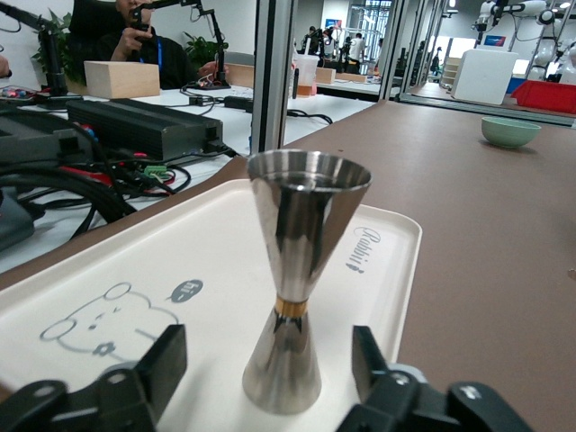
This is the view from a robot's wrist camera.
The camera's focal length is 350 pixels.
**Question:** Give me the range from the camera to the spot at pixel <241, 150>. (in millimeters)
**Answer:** Around 632mm

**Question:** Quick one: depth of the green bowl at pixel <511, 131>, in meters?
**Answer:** Around 0.835m

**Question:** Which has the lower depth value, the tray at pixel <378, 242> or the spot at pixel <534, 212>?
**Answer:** The tray at pixel <378, 242>

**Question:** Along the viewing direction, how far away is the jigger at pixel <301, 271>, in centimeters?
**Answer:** Around 13.4cm

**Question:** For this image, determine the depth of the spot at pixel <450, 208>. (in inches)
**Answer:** Around 17.4in

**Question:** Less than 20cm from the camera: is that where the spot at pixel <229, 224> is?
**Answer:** No

